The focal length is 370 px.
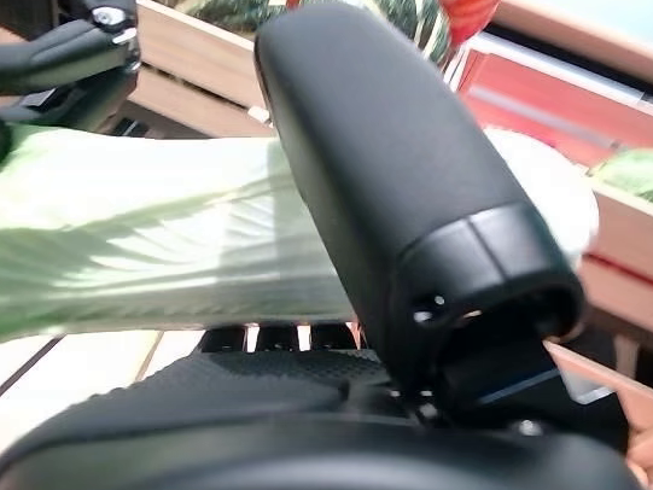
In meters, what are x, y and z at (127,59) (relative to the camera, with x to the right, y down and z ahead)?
(-0.081, -0.075, 0.147)

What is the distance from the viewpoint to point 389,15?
1.154 feet

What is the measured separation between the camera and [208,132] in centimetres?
45.6

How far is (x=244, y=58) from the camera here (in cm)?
37.2

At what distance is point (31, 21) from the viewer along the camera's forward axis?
0.15 metres

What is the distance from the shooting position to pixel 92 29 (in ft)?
0.43

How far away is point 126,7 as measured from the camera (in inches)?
5.57

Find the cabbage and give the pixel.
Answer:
(115, 244)

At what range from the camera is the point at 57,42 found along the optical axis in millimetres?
122

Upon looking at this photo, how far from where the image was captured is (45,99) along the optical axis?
0.14 m
